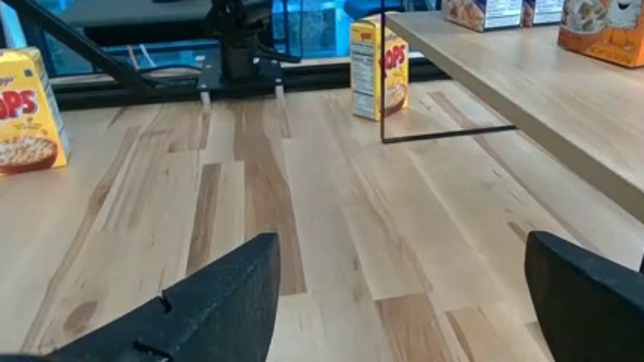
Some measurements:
> Looking at this photo, would you say the surface at (469, 80) is nearer to the camera than the surface at (328, 255)? Return JSON.
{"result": true}
> What's the range from the camera to the surface at (472, 325) in metres? Return JSON.
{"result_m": 0.316}
> Which is closer to the camera if you compare the surface at (300, 214) and the surface at (328, 315)? Return JSON.
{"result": "surface at (328, 315)"}
> What's the z-distance of the surface at (195, 257) from the camera in metres? Return JSON.
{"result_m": 0.400}
> please estimate depth for the surface at (171, 175)
Measure in metres. Return JSON.
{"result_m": 0.527}
> Find the distance between the surface at (300, 214) and the surface at (469, 80). Measure in metres. Return JSON.
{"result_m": 0.201}
